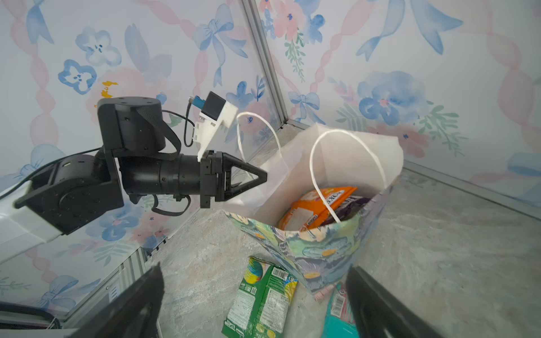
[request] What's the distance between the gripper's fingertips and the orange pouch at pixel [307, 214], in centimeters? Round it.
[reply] 25 centimeters away.
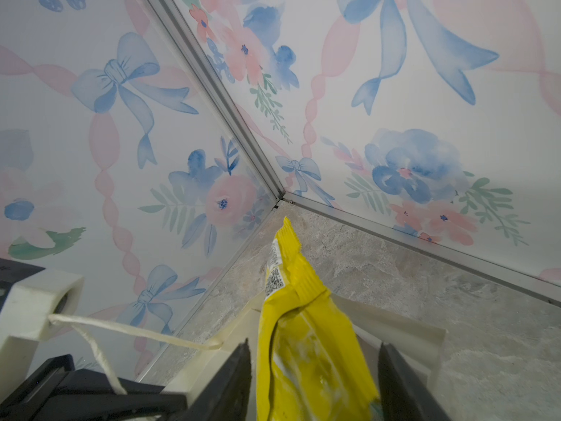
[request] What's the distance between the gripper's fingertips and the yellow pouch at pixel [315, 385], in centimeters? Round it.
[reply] 1 centimeter away.
